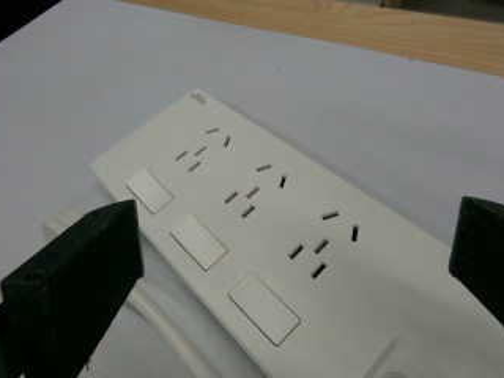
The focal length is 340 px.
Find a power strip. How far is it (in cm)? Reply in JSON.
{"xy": [315, 273], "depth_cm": 14.1}
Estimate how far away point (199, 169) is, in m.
0.18
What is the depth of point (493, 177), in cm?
18.0
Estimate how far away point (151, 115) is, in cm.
25.7
